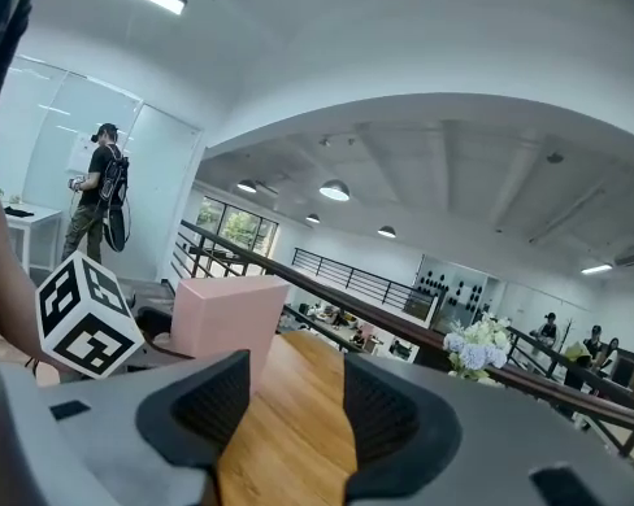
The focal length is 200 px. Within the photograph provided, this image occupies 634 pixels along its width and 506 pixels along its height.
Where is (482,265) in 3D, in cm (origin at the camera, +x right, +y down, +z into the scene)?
(495.5, 34.4, 498.8)

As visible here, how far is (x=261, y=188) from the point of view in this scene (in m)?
5.176

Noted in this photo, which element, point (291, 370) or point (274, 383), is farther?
point (291, 370)

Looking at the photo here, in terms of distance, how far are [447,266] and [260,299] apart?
26.255 feet

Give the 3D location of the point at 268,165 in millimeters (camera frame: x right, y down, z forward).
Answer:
(-1517, -2806, 5823)

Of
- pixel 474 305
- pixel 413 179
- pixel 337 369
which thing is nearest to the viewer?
pixel 337 369

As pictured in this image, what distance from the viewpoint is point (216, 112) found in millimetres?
2311

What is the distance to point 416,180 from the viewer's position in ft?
14.494

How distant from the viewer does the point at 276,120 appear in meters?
1.538

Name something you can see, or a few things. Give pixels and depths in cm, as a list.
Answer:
- pink box (226, 313): 25.0 cm

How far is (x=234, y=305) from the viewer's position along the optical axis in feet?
0.851

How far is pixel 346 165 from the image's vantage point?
475.5 cm

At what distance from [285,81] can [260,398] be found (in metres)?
2.514

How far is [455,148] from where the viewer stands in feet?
9.405

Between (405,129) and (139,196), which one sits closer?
(139,196)

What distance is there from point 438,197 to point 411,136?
7.791 feet

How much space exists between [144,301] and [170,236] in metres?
2.844

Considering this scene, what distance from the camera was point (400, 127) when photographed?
2918 millimetres
